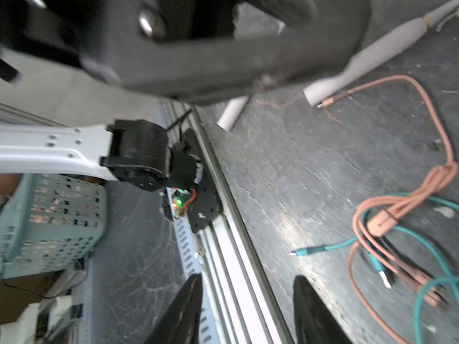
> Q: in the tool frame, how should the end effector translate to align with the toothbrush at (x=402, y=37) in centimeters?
right by 16.1 centimetres, then up by 9.7 centimetres
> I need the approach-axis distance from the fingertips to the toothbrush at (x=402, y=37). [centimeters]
around 19.8 centimetres
